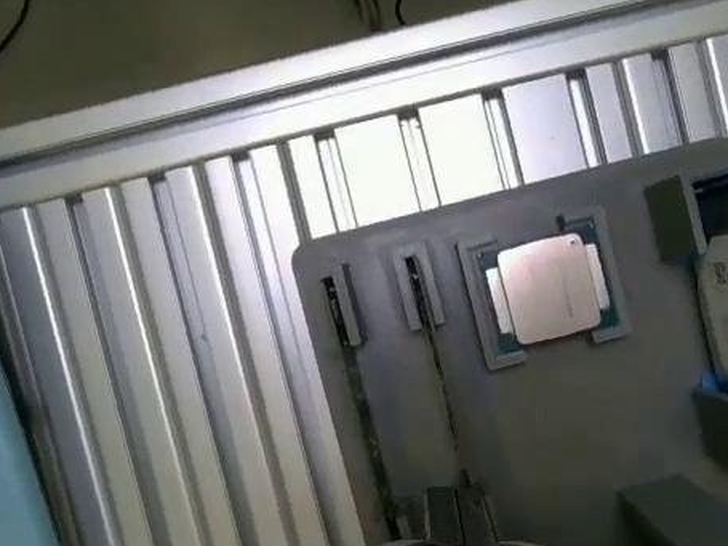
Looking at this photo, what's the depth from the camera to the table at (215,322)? Estimated at 0.295 m.
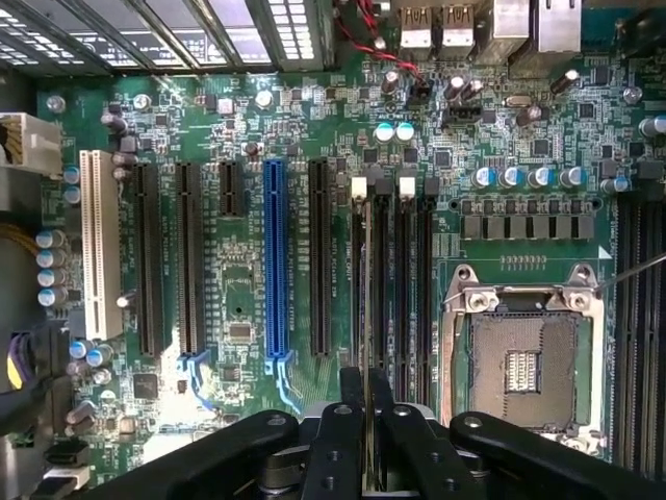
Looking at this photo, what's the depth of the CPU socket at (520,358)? Estimated at 0.193 m.
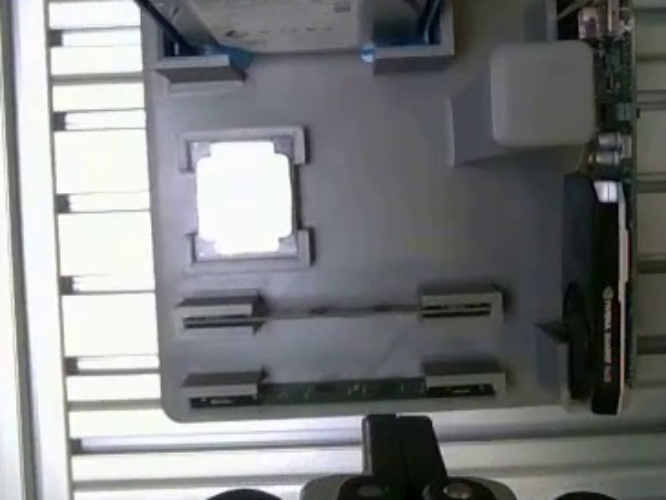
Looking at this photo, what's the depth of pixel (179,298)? Estimated at 0.342 m.
